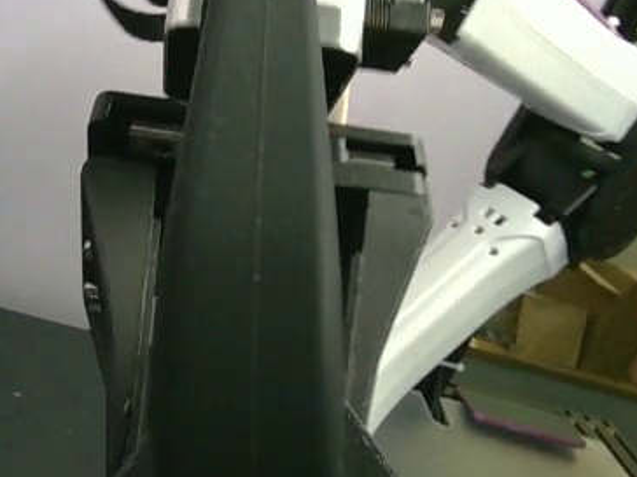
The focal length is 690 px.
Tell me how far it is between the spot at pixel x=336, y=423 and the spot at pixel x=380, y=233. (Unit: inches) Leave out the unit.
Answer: 5.4
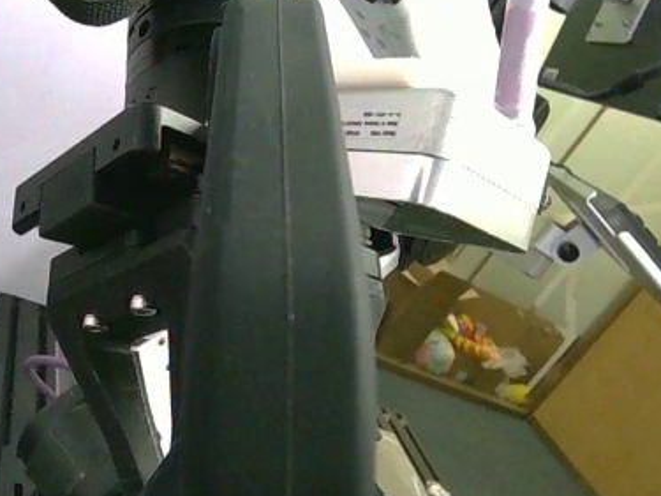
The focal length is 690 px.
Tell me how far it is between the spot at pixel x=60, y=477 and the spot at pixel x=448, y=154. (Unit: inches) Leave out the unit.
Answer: 13.2
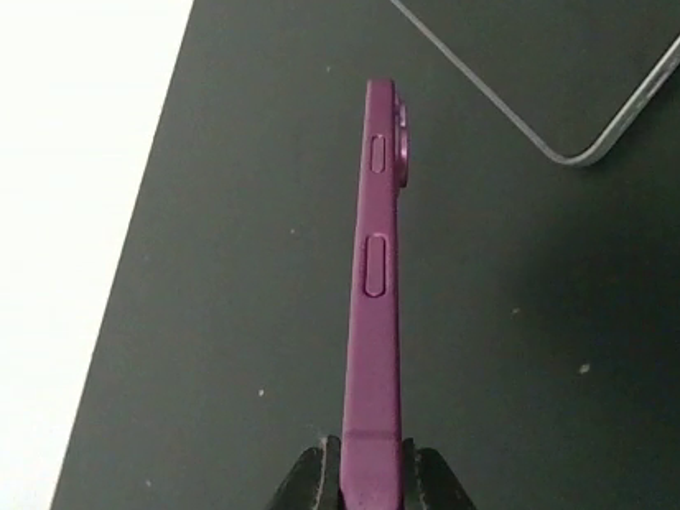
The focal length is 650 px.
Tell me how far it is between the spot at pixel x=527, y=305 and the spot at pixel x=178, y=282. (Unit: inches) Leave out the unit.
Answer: 11.7
